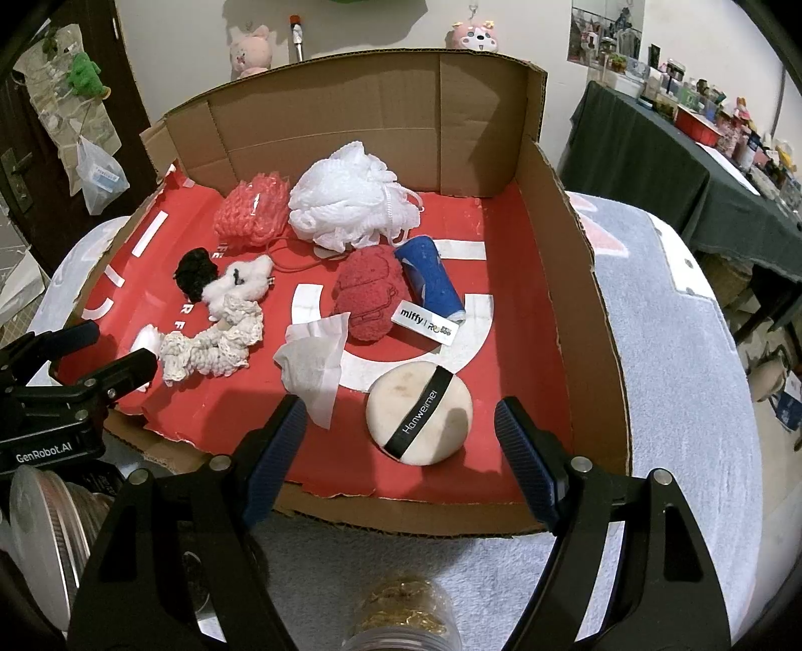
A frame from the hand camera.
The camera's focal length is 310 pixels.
| camera-to-tissue at (315, 365) distance | 15.5 centimeters. |
| farther target (the tray at (566, 280), the red plush at (368, 296)) | The red plush. |
| object width the round powder puff at (418, 415) | 5.4 centimeters. |
| the blue roll at (430, 278) z distance from camera | 19.5 centimeters. |
